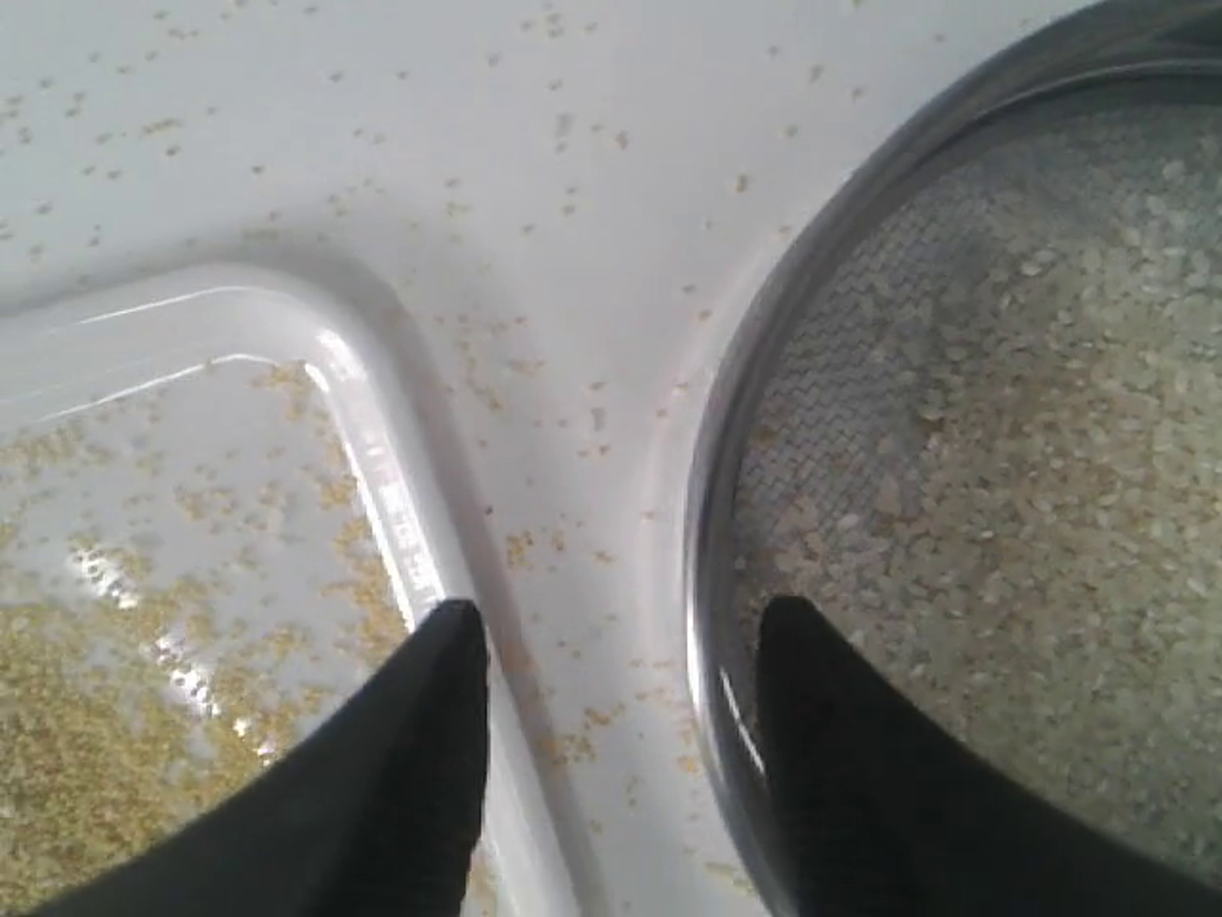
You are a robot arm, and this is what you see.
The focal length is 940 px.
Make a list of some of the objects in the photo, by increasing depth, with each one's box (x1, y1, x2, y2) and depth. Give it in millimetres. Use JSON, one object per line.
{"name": "white plastic tray", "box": [0, 266, 579, 917], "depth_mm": 194}
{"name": "round metal sieve", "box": [687, 0, 1222, 913], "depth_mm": 195}

